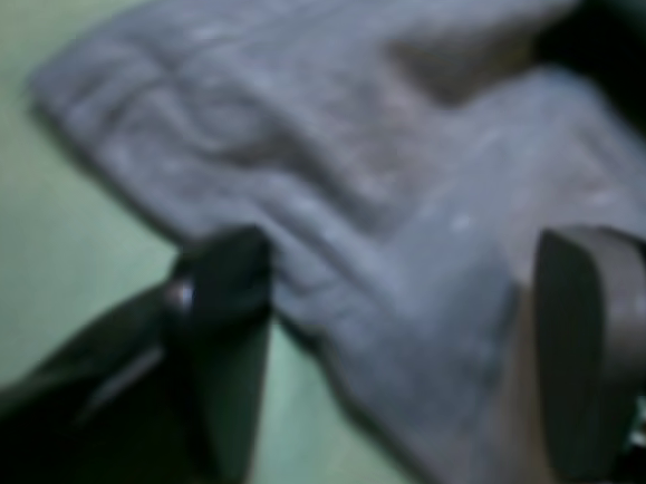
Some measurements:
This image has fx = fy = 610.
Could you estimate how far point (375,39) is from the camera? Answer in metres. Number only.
0.130
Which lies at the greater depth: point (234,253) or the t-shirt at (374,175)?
t-shirt at (374,175)
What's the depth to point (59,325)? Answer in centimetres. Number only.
11.5
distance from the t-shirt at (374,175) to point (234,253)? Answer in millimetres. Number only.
43
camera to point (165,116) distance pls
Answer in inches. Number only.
4.9
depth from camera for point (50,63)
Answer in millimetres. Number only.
128
